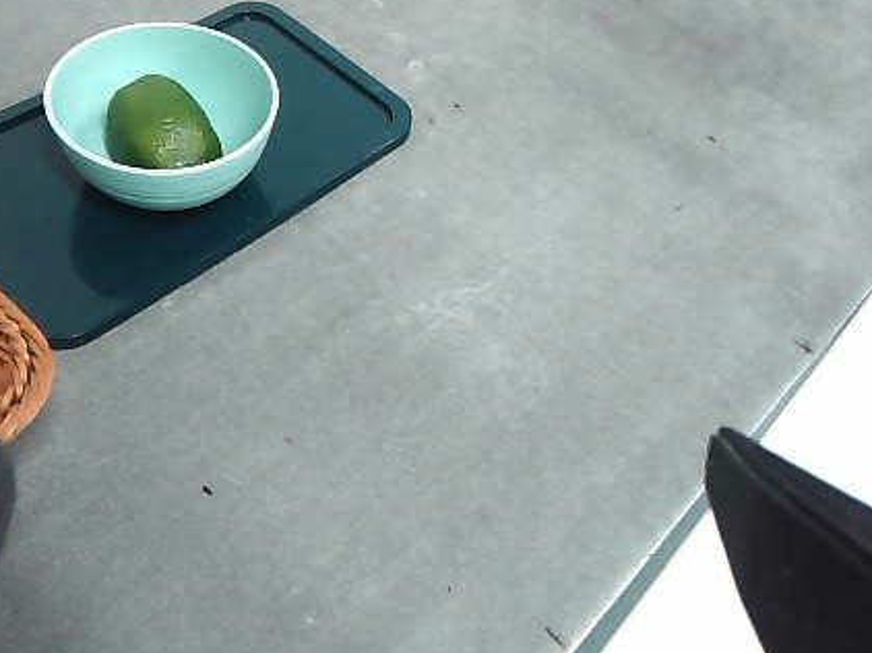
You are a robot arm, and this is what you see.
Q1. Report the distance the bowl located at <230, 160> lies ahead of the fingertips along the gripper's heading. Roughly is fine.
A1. 36 cm

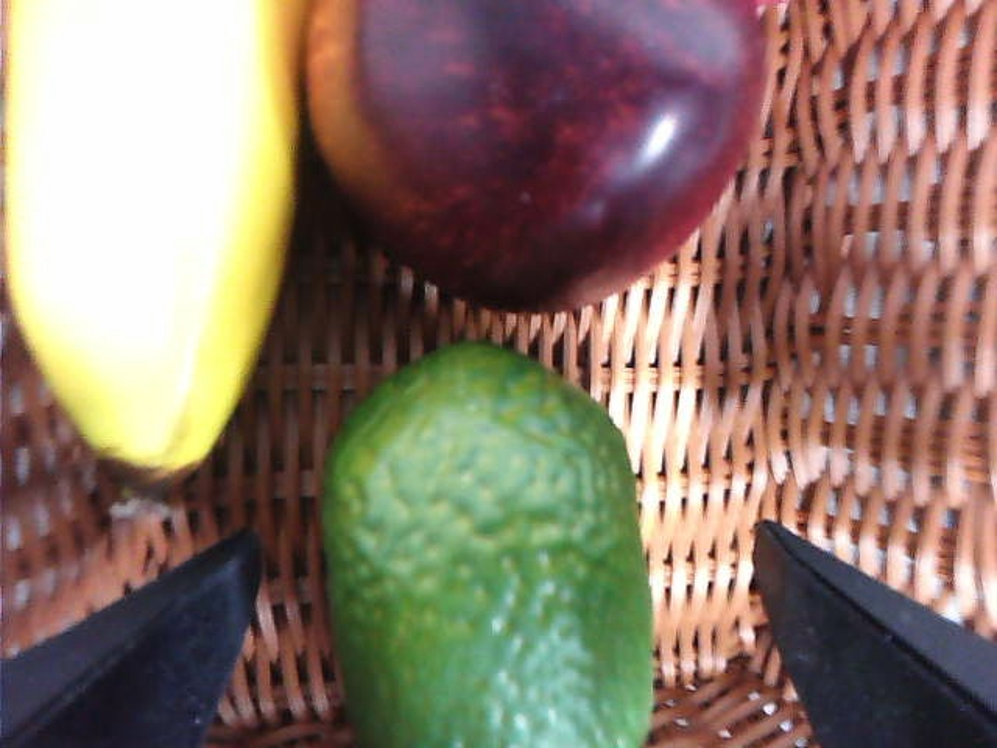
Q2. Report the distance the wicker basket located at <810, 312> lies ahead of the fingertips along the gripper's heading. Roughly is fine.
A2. 4 cm

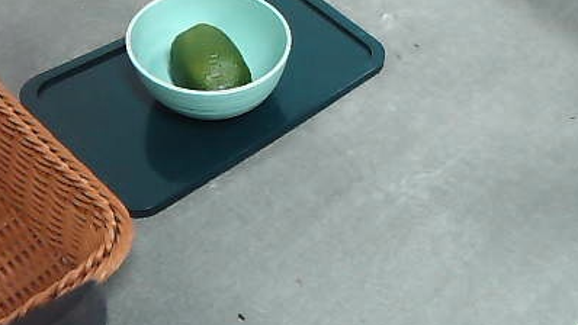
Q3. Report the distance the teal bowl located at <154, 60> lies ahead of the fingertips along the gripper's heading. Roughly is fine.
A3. 40 cm

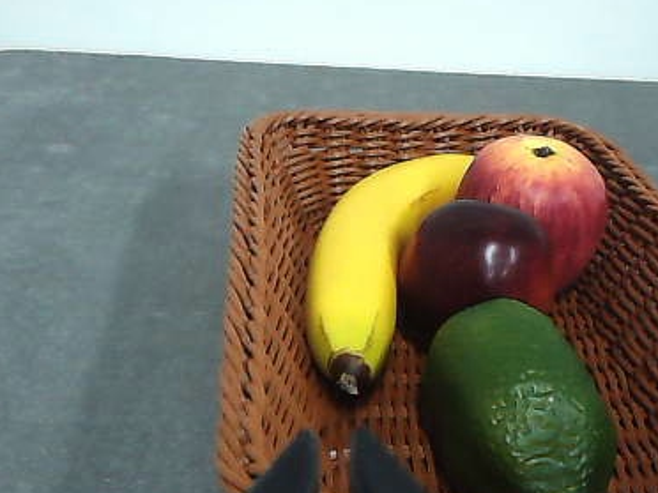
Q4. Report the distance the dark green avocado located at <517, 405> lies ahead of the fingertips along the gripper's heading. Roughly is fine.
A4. 11 cm

